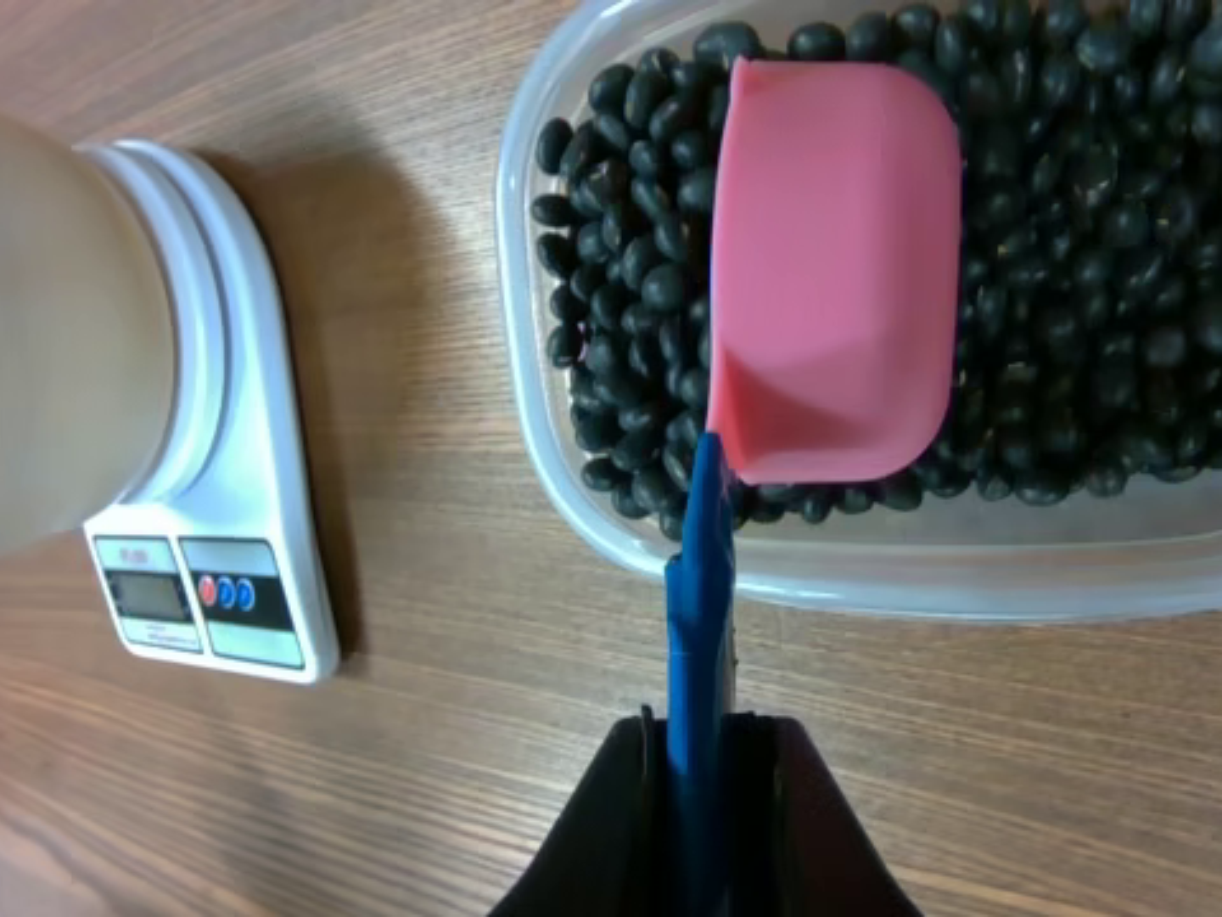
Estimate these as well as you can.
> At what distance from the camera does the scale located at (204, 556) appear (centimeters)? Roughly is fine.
Around 34 cm.
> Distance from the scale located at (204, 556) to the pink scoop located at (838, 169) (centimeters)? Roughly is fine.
approx 32 cm
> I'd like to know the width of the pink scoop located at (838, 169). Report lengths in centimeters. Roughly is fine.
Looks like 4 cm.
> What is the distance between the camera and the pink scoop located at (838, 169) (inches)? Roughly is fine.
5 in or so.
